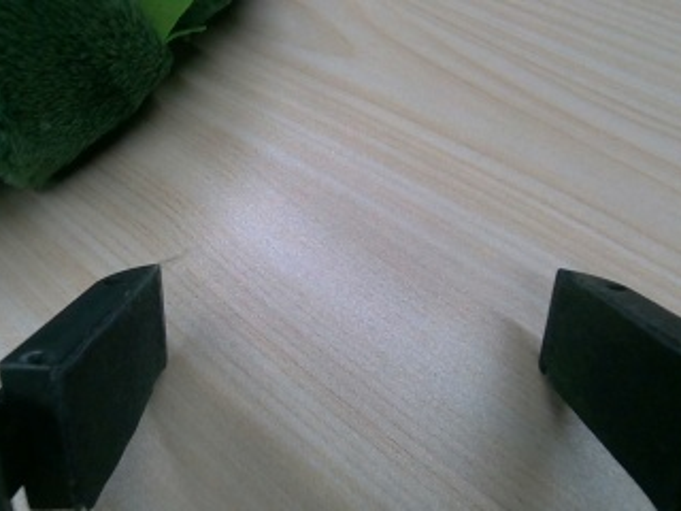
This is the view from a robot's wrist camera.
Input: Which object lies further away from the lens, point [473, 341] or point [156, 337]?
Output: The farther one is point [473, 341].
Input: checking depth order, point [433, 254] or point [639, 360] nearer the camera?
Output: Point [639, 360] is nearer the lens.
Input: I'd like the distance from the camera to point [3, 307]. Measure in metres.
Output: It's roughly 0.103 m from the lens.
